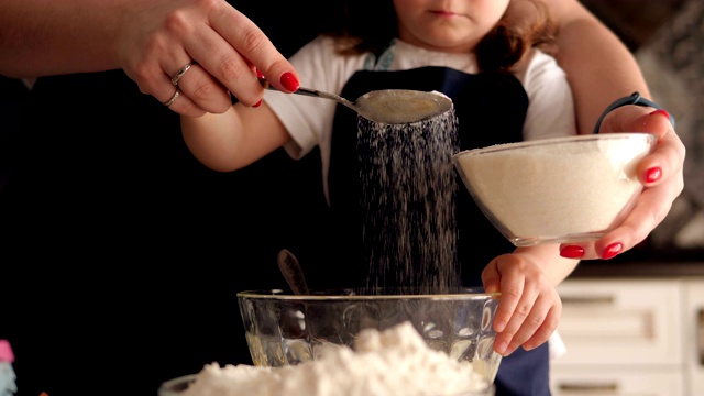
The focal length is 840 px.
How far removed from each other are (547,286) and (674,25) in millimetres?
2038

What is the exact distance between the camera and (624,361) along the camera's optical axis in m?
2.23

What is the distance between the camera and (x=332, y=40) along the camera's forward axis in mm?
1236

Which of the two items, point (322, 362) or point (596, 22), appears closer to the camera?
point (322, 362)

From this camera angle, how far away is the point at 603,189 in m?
0.72

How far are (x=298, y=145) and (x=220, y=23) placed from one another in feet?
1.50

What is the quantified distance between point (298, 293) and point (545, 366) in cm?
46

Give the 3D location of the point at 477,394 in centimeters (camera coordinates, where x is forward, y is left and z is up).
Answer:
(46, -7, -11)

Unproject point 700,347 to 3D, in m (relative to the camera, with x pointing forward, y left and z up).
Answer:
(2.20, -0.92, -0.39)

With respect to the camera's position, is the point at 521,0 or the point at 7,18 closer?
the point at 7,18

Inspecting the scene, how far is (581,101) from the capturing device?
3.78 ft

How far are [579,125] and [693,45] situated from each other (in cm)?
168

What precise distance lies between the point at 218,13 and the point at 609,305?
1733 millimetres

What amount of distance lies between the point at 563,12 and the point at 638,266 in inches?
43.2

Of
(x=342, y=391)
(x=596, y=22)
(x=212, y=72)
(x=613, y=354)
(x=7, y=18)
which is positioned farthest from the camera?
(x=613, y=354)

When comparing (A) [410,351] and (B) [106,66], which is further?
(B) [106,66]

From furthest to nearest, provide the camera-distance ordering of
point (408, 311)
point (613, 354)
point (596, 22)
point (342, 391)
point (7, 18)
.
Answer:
point (613, 354) → point (596, 22) → point (7, 18) → point (408, 311) → point (342, 391)

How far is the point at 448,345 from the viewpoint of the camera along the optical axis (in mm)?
668

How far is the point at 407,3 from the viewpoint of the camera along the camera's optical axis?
3.66 ft

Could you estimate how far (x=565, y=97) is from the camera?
1167 mm

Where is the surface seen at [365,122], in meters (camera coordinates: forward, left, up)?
(1.05, -0.02, 0.09)

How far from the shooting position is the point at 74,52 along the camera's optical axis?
0.91 m

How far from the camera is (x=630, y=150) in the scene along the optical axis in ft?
2.34
